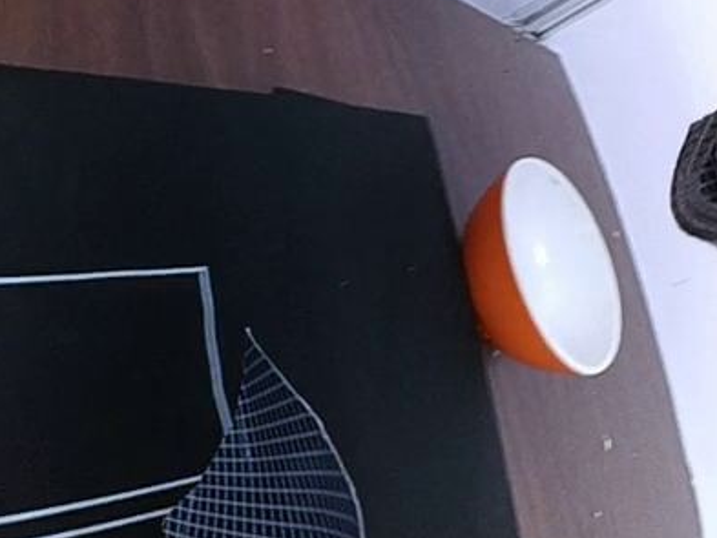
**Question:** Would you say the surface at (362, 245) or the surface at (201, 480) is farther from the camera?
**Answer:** The surface at (362, 245)

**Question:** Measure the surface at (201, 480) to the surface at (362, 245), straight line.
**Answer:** Approx. 125 mm

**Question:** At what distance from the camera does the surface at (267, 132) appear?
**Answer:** Approx. 251 mm

